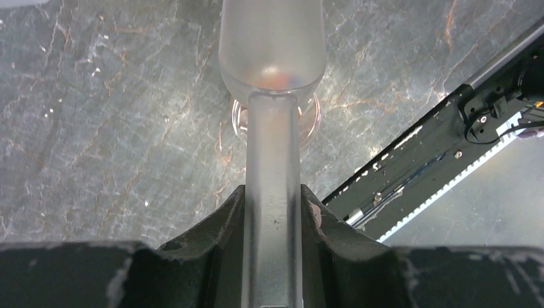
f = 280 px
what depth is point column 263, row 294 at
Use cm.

10.6 centimetres

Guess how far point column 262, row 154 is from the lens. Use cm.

12.1 centimetres

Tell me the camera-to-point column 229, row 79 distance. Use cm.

13.7 centimetres

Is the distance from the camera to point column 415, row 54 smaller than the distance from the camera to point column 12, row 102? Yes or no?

no

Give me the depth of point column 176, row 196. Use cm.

32.7 centimetres

